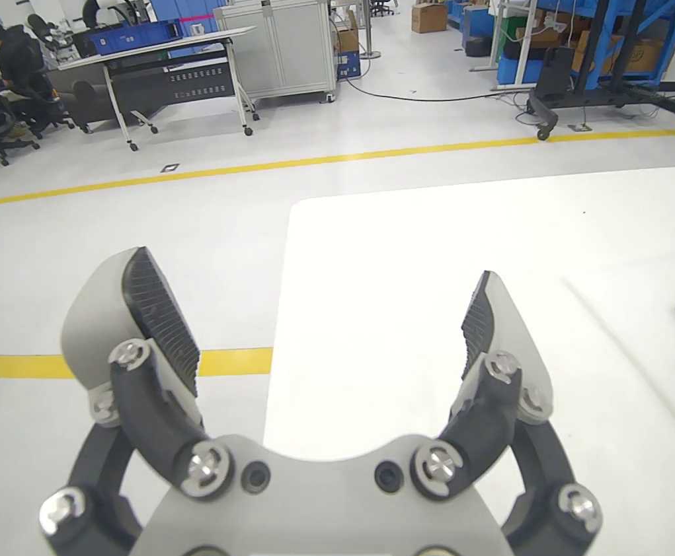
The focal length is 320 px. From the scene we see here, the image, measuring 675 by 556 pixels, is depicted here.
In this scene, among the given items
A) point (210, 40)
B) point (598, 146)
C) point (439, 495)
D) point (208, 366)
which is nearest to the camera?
point (439, 495)

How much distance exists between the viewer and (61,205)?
2133mm

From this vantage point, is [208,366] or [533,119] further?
[533,119]

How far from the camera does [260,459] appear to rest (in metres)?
0.065

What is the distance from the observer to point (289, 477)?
0.062 m

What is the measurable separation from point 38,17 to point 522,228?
4.491m

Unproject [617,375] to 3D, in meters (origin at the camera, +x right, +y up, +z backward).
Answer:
(0.250, -0.088, -0.279)

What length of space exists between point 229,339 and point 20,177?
3.013m

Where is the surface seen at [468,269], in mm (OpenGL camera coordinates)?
(156, 11, -378)

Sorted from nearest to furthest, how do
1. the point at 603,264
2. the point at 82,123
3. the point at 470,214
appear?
the point at 603,264
the point at 470,214
the point at 82,123

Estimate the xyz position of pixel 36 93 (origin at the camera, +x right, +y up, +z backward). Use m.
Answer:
(-3.285, 2.002, -3.047)

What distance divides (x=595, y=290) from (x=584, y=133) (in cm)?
245.2

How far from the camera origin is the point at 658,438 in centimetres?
24.2

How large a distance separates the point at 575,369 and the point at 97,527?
1.145ft

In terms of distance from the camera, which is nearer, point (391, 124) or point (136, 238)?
point (136, 238)

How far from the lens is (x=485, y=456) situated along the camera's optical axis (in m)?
0.070

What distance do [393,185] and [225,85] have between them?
1.764m

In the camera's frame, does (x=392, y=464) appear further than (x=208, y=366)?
No

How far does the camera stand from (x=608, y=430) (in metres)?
0.252

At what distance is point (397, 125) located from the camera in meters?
2.463

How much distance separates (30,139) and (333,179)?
12.251 ft

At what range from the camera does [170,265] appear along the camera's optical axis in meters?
1.575

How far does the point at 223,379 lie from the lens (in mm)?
1120
